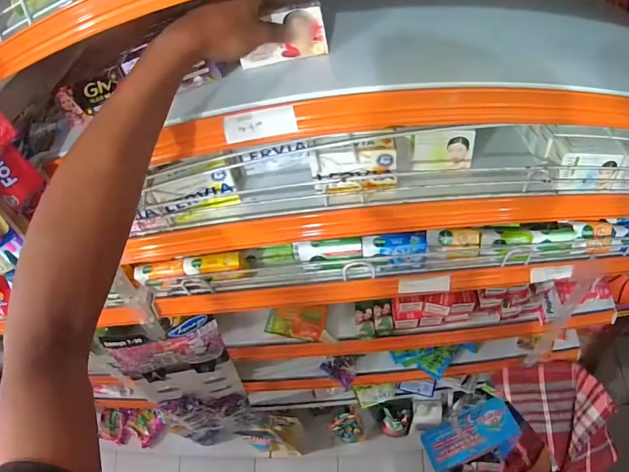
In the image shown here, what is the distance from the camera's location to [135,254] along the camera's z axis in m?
0.52

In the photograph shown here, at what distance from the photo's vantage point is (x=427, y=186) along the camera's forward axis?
0.45 m

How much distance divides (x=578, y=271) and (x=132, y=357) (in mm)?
865

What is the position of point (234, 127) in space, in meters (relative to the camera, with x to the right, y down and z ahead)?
(-0.073, -0.102, 0.371)

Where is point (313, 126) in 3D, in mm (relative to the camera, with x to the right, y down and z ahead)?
(-1, -101, 373)

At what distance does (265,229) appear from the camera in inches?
19.70

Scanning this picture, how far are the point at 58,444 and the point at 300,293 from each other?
1.461 feet

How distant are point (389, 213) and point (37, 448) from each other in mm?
417

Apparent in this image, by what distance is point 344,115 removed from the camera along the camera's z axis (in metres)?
0.36

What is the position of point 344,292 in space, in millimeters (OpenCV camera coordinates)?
(44, 82, 597)

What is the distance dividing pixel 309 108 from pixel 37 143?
0.57 m

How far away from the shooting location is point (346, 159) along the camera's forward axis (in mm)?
442

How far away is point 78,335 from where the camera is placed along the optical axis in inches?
8.98

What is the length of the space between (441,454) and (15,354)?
1046mm

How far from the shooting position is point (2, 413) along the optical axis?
0.599ft

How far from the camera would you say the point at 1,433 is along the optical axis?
0.17 m

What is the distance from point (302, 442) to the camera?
120.0 centimetres
